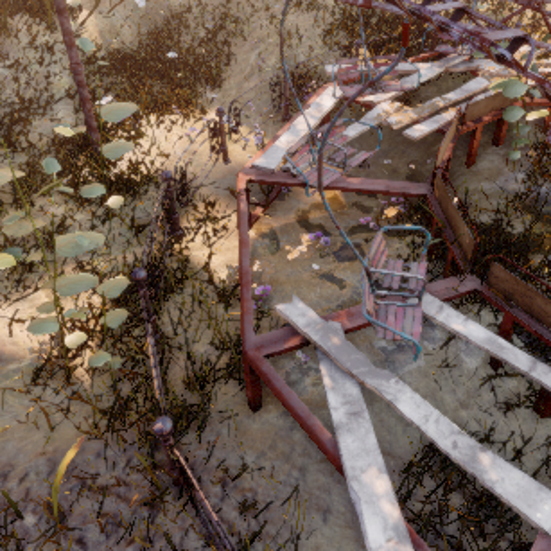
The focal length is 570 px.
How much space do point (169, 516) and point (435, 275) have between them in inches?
165

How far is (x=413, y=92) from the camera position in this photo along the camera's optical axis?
432 inches

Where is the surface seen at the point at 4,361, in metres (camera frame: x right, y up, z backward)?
(-3.09, -0.96, -7.15)

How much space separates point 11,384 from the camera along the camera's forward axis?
6907mm

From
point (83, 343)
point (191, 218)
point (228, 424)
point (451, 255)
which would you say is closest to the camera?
point (228, 424)

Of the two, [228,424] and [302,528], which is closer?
[302,528]

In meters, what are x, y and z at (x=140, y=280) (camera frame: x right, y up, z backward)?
(-1.45, -0.03, -6.58)

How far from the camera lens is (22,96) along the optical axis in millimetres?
11178

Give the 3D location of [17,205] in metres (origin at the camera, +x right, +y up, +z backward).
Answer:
(-3.80, 1.09, -9.00)

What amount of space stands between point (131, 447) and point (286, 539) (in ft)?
6.31

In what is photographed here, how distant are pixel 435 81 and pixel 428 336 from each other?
663 cm

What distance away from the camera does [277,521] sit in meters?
5.35

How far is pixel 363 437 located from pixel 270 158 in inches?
177

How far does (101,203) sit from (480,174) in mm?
6128

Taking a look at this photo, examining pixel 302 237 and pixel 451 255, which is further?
pixel 302 237

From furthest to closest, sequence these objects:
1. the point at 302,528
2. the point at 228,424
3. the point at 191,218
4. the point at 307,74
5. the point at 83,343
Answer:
the point at 307,74, the point at 191,218, the point at 83,343, the point at 228,424, the point at 302,528

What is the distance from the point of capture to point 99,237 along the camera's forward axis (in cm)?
597

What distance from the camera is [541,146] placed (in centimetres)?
893

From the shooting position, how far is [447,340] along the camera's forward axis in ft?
21.4

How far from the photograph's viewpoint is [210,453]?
19.2 ft

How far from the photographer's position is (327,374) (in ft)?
17.7

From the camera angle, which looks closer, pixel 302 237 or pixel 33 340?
pixel 33 340

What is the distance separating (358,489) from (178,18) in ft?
40.0
